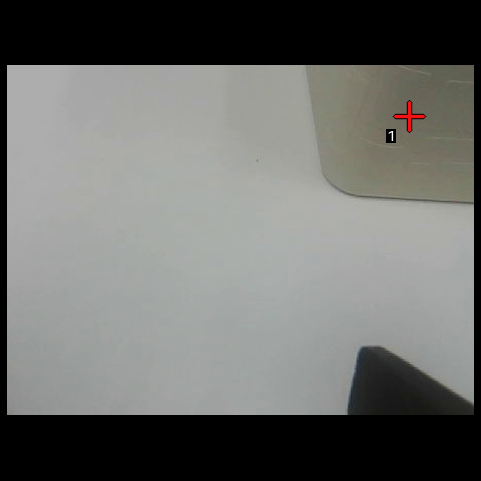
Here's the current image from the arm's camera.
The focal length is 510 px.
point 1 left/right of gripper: right
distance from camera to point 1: 34.9cm
